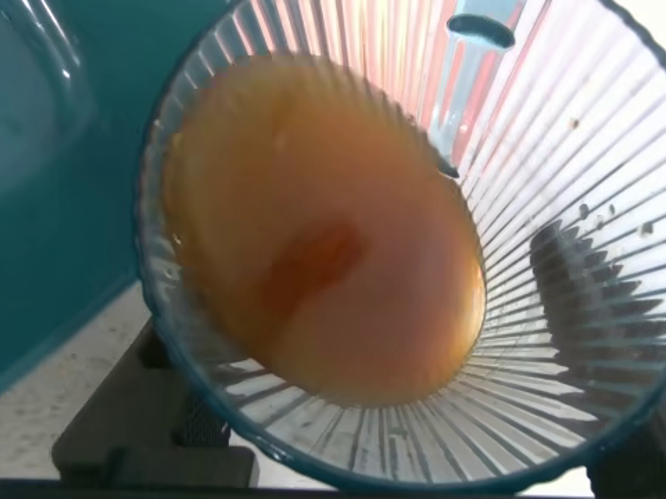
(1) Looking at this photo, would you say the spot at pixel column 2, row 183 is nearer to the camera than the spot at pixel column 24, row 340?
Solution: no
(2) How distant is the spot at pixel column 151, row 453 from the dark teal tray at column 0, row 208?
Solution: The distance is about 15.6 centimetres.
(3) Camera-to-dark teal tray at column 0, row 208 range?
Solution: It's about 17.8 centimetres away.
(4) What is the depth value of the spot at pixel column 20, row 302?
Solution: That's 14.7 centimetres.
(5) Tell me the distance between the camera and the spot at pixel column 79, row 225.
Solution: 16.9 centimetres.
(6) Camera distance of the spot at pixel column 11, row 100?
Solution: I'd say 18.2 centimetres.
